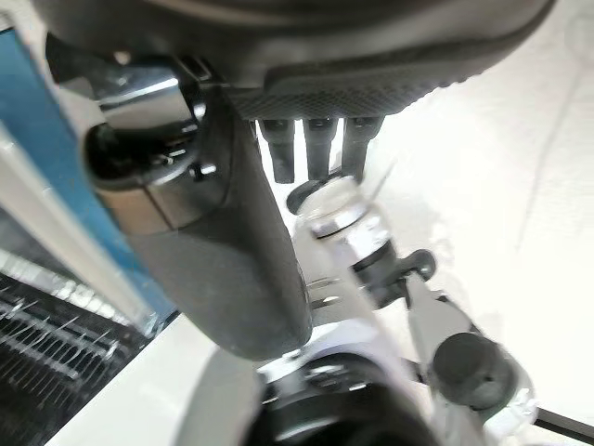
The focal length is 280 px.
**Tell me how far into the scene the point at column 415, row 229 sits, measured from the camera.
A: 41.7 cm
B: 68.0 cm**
B

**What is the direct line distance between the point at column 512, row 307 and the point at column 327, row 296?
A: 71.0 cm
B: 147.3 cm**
A

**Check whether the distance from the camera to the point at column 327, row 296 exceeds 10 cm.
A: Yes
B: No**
A

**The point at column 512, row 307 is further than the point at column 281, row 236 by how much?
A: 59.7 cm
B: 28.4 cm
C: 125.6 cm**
A

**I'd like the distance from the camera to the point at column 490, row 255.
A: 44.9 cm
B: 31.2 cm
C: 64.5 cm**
C

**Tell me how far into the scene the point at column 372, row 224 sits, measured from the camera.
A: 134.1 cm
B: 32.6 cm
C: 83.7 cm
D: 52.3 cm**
B

